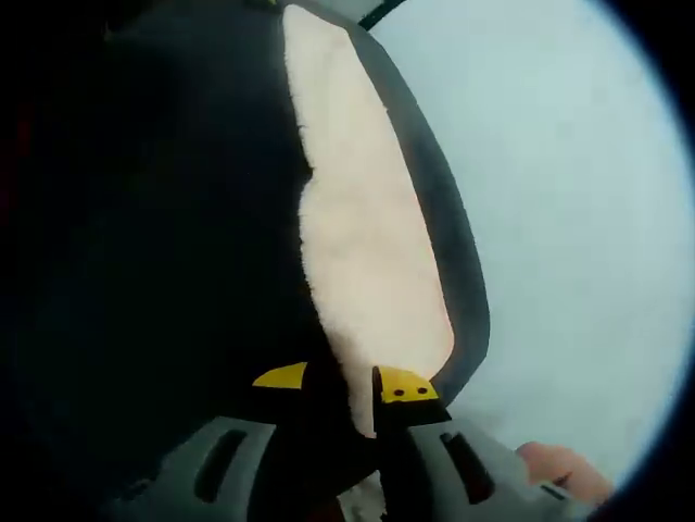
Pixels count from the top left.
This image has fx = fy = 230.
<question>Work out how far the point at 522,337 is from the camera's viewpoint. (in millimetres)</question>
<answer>371 mm.</answer>
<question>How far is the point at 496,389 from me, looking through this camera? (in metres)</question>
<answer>0.396 m.</answer>
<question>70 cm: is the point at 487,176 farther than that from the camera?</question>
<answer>No.</answer>
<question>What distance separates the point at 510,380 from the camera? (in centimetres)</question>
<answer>37.4 cm.</answer>
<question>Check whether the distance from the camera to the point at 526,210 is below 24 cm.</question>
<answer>No.</answer>
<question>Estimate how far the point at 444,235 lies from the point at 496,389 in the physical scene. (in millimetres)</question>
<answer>405 mm.</answer>
